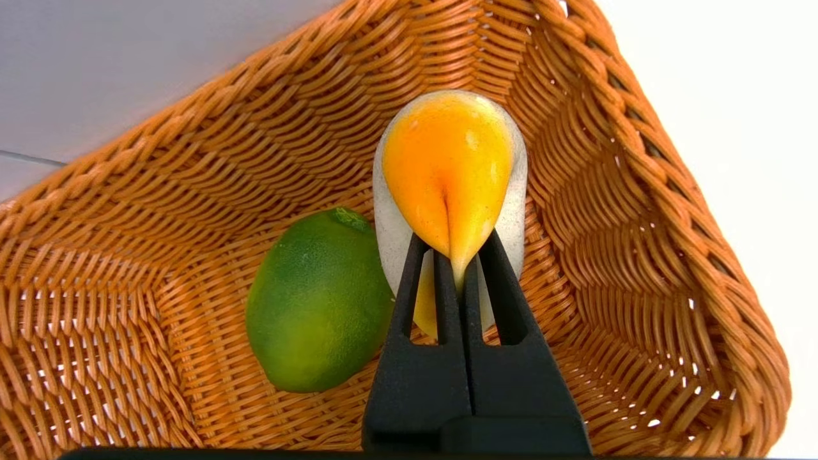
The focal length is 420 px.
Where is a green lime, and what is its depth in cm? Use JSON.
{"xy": [316, 300], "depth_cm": 16.2}
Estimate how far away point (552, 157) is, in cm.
17.8
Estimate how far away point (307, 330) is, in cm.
16.4
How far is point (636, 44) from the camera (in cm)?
22.0
